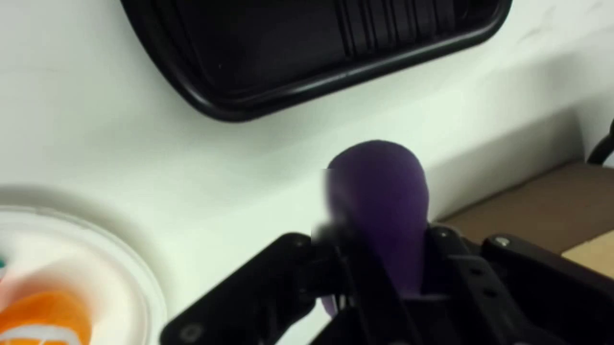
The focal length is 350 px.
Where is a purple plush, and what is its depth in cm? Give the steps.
Pixel: (376, 181)
Endpoints: (333, 219), (426, 219)
Size in the image = 426 - 333 = 93 px
Physical size ≈ 3.4 cm
Depth = focal length * physical size / size in the image = 350 * 3.4 / 93 = 12.8 cm
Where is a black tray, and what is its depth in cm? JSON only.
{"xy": [252, 55], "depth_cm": 23.5}
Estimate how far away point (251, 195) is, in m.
0.262
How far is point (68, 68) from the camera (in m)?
0.209
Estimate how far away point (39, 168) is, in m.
0.219
